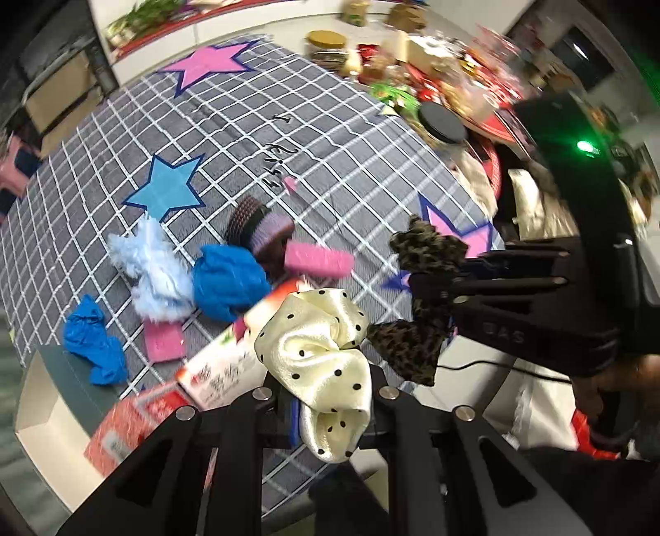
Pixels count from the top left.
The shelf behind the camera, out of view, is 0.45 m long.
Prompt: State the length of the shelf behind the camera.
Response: The shelf is 0.45 m long.

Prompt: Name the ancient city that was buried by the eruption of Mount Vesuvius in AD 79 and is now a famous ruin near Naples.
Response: Pompeii

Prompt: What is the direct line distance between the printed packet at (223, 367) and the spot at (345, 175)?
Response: 0.28 meters

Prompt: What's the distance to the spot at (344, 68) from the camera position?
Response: 0.50 meters

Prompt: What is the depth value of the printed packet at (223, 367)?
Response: 0.20 meters

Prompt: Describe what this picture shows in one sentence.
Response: Black robotic grippers work over a grey checked tabletop with scrunchies, pink items, packets and star shapes on it, while more clutter sits in the background.

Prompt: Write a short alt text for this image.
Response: Robot grippers handling scrunchies on a checked tabletop

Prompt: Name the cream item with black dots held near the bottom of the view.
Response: It is a scrunchie.

